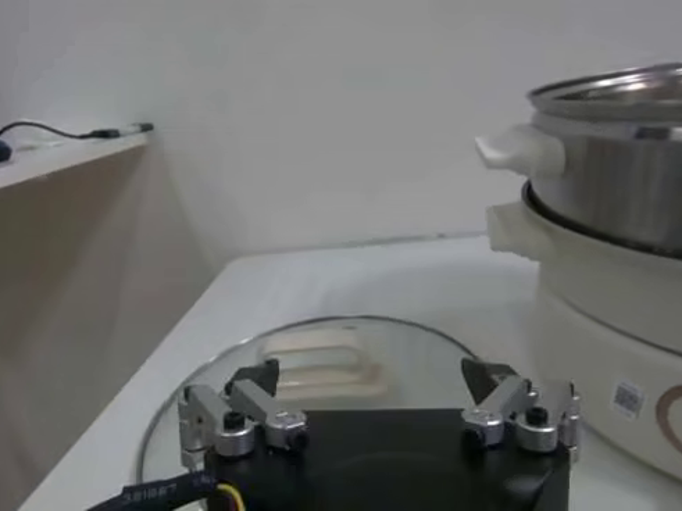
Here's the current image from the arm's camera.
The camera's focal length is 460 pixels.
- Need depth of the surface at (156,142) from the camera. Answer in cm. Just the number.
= 68.6
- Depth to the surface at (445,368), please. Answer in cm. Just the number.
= 39.3
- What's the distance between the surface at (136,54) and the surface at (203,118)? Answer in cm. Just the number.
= 12.4
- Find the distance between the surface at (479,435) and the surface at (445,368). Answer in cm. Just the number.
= 24.8
